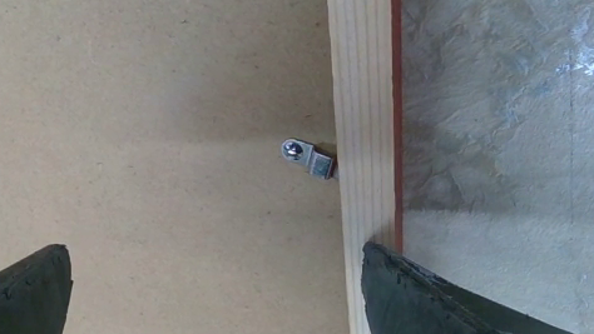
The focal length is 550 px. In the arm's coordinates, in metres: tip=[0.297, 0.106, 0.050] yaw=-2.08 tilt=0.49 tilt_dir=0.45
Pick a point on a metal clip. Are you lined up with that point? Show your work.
Metal clip: pixel (302, 151)
Spot straight below the gripper: (258, 192)
Offset right in the image ≈ 0.013 m
Offset up in the image ≈ 0.019 m
Image right, in the arm's axes = (cos(yaw), sin(yaw)) = (cos(-2.08), sin(-2.08)) = (-0.487, -0.873)
Image up, in the arm's axes = (-sin(yaw), cos(yaw)) = (0.873, -0.487)
Move = offset right * image right + offset up * image up = 0.013 * (-0.487, -0.873) + 0.019 * (0.873, -0.487) = (0.010, -0.021) m
New position = tip + move = (0.297, 0.106) + (0.010, -0.021) = (0.307, 0.085) m
Length of the move = sqrt(0.010^2 + (-0.021)^2) = 0.023 m
Lined up (within 0.02 m)? 0.023 >= 0.02, so no
